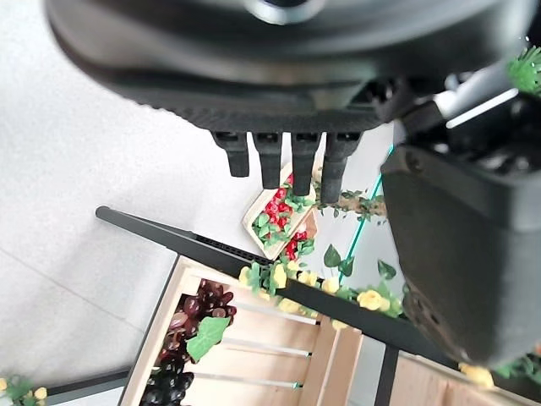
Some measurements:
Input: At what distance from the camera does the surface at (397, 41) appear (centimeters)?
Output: Somewhere near 4.6 centimeters.
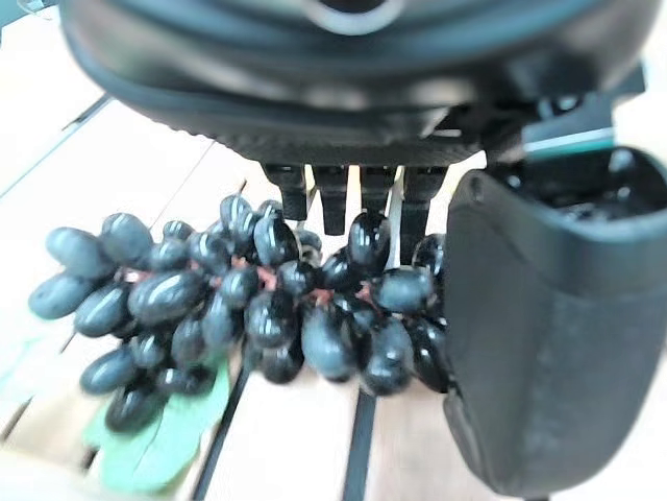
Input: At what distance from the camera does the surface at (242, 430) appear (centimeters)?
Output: Somewhere near 14.0 centimeters.
